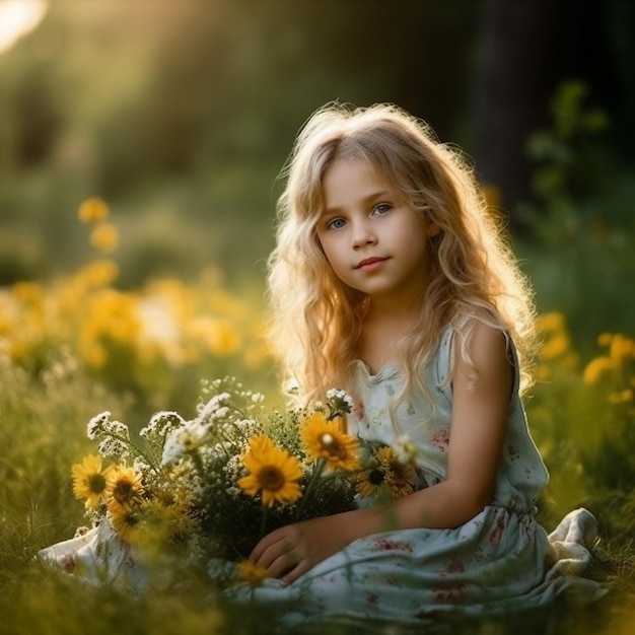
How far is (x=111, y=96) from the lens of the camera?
19266 mm

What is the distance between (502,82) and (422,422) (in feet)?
20.7

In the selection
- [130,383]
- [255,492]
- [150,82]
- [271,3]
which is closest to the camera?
[255,492]

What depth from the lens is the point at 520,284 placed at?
3.37 m

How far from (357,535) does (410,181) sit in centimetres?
97

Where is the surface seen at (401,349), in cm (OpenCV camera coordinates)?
(23, 9, 289)

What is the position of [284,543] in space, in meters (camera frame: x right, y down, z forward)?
(-0.08, 0.53, 2.50)

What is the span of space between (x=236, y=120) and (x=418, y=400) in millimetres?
16277

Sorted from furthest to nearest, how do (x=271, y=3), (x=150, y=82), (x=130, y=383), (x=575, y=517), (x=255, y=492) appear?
1. (x=150, y=82)
2. (x=271, y=3)
3. (x=130, y=383)
4. (x=575, y=517)
5. (x=255, y=492)

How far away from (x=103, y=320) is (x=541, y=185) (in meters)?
3.85

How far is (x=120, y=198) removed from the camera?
63.3 feet

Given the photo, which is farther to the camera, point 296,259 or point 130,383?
point 130,383

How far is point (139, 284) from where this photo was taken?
1107 cm

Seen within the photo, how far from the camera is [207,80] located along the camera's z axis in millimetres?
18562

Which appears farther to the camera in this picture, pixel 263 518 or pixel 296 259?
pixel 296 259

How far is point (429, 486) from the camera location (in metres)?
2.80

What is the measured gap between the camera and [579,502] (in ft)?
11.1

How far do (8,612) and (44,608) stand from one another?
171mm

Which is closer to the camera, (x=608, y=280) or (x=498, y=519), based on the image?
(x=498, y=519)

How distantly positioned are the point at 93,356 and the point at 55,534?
2.18 metres

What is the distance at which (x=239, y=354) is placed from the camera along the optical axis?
5977 mm

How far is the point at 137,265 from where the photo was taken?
11719 millimetres

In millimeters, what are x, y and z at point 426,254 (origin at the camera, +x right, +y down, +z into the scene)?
(309, -180, 3021)
